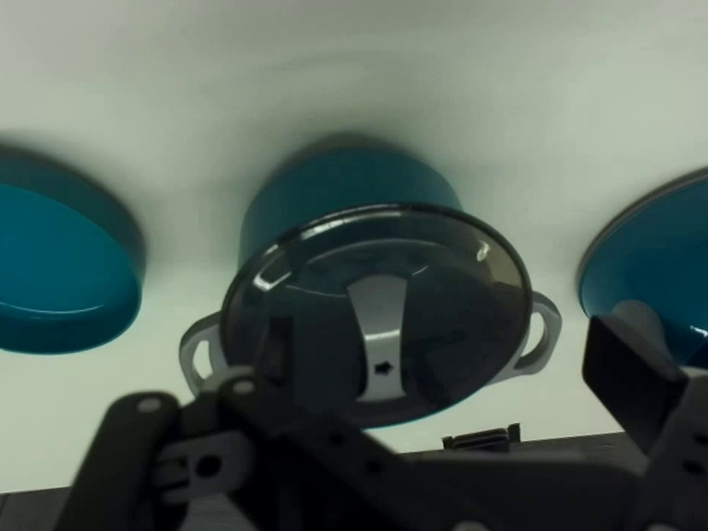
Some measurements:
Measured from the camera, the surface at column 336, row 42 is 21.1 cm away.
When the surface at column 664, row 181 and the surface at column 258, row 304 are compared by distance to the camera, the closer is the surface at column 258, row 304.
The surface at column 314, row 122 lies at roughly 23.4 cm from the camera.
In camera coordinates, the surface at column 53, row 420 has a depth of 38.0 cm.
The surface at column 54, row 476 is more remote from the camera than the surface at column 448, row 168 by 17.8 cm.
